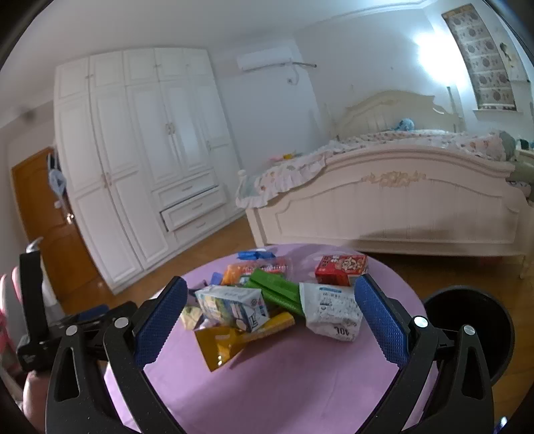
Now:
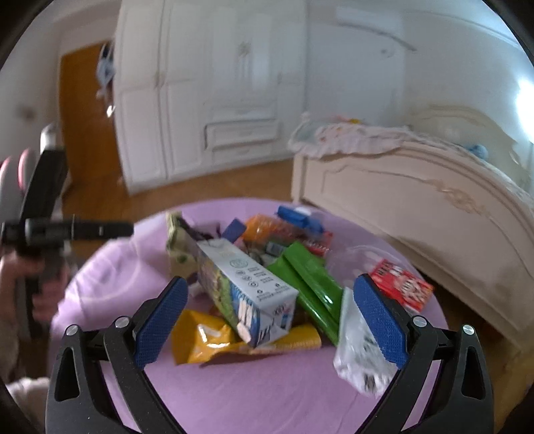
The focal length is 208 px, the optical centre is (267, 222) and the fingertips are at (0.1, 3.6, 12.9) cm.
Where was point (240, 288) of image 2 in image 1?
[228, 298]
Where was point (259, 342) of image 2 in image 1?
[252, 327]
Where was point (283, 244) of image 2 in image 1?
[250, 275]
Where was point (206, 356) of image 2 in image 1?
[226, 355]
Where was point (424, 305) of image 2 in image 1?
[362, 269]
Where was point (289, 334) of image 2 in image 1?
[270, 319]
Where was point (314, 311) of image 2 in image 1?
[283, 303]
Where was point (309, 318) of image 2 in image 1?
[282, 309]
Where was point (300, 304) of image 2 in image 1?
[273, 303]
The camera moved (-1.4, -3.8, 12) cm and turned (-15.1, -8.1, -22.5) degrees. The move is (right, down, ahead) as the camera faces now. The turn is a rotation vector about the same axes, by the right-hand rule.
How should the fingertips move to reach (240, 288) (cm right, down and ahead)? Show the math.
Match in image 1: (228, 298)
Lens distortion: small
Without the rotation = (228, 298) rotated by (15.1, 8.1, 22.5) degrees = (245, 227)
Disparity in y = 227 - 288 = -61 px
Pixels from centre = 227 - 222 = 5 px
Depth = (focal length × move down - pixels from centre × move ahead) / disparity = (208 × (-3.8) - 5 × 12) / (-61) = (-790.4 - 60) / (-61) = -850.4 / (-61) = 13.9 cm
Right of the camera ≈ -1.9 cm
Down from the camera ≈ 4.6 cm
From the fingertips = (right, down, depth) - fingertips = (-1.9, 4.6, 13.9) - (0.1, 3.6, 12.9) = (-2.0, 1.0, 1.0) cm
Between the fingers? maybe
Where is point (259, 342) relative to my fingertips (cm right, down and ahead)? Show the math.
Match in image 1: (252, 327)
Lens distortion: noticeable, but triangulation still works here
Without the rotation = (252, 327) rotated by (15.1, 8.1, 22.5) degrees = (256, 259)
Disparity in y = 259 - 342 = -83 px
Pixels from centre = 259 - 222 = 37 px
Depth = (focal length × move down - pixels from centre × move ahead) / disparity = (208 × (-3.8) - 37 × 12) / (-83) = (-790.4 - 444) / (-83) = -1234.4 / (-83) = 14.9 cm
Right of the camera ≈ -0.7 cm
Down from the camera ≈ 9.8 cm
From the fingertips = (right, down, depth) - fingertips = (-0.7, 9.8, 14.9) - (0.1, 3.6, 12.9) = (-0.8, 6.2, 2.0) cm
Between the fingers? no
